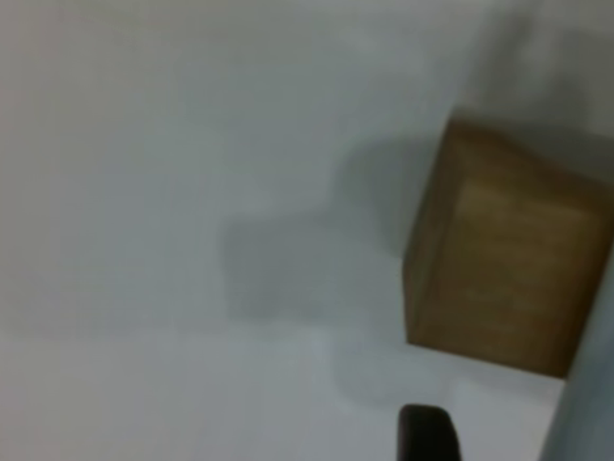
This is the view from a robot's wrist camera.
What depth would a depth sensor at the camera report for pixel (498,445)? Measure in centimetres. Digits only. 17.8
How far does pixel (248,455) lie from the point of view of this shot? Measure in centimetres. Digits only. 18.6
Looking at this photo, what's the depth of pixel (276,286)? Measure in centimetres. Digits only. 16.6
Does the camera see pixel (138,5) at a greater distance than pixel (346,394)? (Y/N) N
